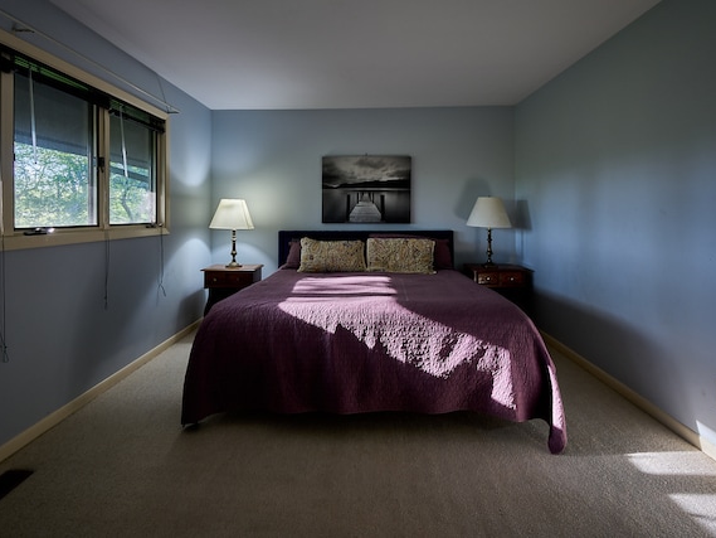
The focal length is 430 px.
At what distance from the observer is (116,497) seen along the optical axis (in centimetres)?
181

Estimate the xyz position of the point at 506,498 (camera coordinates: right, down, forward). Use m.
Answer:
(0.62, 0.95, 1.81)

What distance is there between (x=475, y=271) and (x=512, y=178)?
1.25m

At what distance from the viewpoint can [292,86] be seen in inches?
155

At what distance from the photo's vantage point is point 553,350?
386 cm

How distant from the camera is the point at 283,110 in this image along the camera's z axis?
4772 mm

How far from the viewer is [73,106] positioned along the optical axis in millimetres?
2693

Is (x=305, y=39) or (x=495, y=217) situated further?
(x=495, y=217)

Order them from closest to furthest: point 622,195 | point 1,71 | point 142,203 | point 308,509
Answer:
point 308,509 → point 1,71 → point 622,195 → point 142,203

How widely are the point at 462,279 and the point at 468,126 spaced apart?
1987 mm

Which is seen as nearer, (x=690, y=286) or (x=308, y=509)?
(x=308, y=509)

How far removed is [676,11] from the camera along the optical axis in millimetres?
2332

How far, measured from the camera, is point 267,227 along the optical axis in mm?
4873

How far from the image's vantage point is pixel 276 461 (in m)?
2.09

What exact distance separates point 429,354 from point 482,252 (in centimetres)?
272

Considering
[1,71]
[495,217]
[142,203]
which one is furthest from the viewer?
[495,217]

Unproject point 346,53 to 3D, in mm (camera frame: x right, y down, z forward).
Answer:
(-82, -1570, 3171)

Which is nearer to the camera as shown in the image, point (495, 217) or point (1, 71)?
point (1, 71)

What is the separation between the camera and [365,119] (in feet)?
15.6

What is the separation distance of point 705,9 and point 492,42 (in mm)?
1185

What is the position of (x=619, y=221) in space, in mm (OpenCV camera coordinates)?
(1742, -319, 2897)

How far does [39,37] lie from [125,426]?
2.17 m

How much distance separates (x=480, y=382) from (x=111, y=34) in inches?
125
